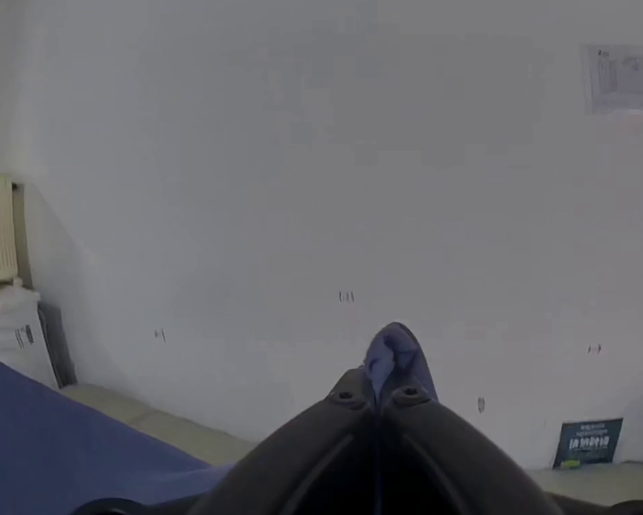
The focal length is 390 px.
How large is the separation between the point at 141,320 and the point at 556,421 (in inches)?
50.26

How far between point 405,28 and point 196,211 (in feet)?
2.378

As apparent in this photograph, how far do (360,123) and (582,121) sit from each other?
1.651ft

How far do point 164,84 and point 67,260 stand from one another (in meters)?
0.811

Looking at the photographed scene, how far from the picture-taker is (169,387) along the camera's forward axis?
1237 millimetres

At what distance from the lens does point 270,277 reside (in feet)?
3.298

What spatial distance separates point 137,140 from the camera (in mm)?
1093

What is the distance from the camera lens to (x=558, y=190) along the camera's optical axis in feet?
2.351

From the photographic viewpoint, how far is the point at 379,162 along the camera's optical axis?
2.771 feet

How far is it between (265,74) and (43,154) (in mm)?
1092

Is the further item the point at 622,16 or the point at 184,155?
the point at 184,155

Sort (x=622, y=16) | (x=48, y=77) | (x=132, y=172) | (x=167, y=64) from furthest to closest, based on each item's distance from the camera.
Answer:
1. (x=48, y=77)
2. (x=132, y=172)
3. (x=167, y=64)
4. (x=622, y=16)

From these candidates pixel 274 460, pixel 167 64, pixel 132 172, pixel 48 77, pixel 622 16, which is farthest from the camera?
pixel 48 77

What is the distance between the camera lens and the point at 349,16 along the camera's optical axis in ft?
2.610

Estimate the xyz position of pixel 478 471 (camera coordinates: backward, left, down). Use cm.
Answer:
(-6.3, -2.8, 4.2)

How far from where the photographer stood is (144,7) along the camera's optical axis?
1.006 m

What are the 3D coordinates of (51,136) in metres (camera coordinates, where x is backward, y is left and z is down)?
(-1.270, 1.098, -0.436)

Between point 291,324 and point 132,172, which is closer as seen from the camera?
point 291,324

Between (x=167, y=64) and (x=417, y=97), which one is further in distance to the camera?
(x=167, y=64)

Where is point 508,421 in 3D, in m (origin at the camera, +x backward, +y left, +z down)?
(-0.862, -0.459, 0.433)

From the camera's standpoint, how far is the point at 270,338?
1.043 meters

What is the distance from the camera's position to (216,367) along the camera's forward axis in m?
1.136

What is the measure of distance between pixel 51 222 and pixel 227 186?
0.929 meters
